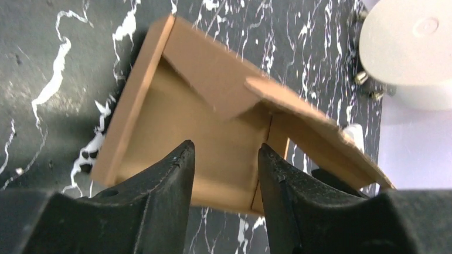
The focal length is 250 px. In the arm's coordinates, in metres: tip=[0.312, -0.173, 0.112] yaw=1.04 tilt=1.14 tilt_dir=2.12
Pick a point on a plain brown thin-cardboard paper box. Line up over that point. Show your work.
Plain brown thin-cardboard paper box: at (163, 112)
Where the gripper would land: (146, 143)
Gap right in the image ≈ 0.013 m
Gap up in the image ≈ 0.026 m
Image right, in the arm's axes = (cos(yaw), sin(yaw)) = (cos(1.04), sin(1.04)) = (0.506, 0.862)
Image up, in the arm's axes = (-sin(yaw), cos(yaw)) = (-0.862, 0.506)
Move = gap right × image right + gap up × image up = 0.013 × (0.506, 0.862) + 0.026 × (-0.862, 0.506) = (-0.016, 0.024) m
Goal = tip + move = (0.312, -0.173) + (-0.016, 0.024) = (0.296, -0.149) m
Distance to move = √((-0.016)² + 0.024²) = 0.029 m
Lined up before the move (within 0.02 m)? 0.029 ≥ 0.02, so no
